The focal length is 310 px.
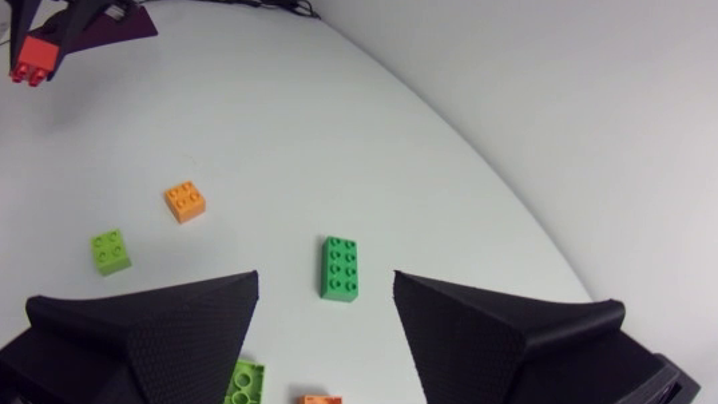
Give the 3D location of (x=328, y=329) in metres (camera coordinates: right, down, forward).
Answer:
(-0.027, 0.118, 0.262)

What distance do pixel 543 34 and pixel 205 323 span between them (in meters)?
0.67

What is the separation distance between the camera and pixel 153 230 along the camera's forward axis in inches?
9.55

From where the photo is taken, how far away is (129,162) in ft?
0.89

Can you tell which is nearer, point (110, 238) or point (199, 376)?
point (199, 376)

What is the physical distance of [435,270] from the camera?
0.36m

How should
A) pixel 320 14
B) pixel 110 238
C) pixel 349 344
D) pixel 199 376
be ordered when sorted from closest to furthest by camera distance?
pixel 199 376 < pixel 110 238 < pixel 349 344 < pixel 320 14

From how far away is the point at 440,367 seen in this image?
0.08 metres

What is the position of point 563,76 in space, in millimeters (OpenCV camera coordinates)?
(407, -239, 460)

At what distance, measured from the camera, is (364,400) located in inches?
9.05

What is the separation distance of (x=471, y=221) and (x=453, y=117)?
12.24 inches

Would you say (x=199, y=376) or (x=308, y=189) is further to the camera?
(x=308, y=189)

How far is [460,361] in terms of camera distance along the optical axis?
7.1 centimetres

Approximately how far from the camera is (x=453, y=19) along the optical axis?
576mm

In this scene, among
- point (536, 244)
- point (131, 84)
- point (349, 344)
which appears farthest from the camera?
point (536, 244)

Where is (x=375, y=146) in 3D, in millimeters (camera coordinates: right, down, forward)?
(26, -88, 479)

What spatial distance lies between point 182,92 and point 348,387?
17.28 inches

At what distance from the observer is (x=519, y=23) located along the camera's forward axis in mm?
479

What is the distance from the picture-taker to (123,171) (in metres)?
0.26

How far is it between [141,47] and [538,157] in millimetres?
822

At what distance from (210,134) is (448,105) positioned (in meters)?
0.53

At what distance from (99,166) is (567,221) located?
2.621 ft

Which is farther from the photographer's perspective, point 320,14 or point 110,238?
point 320,14
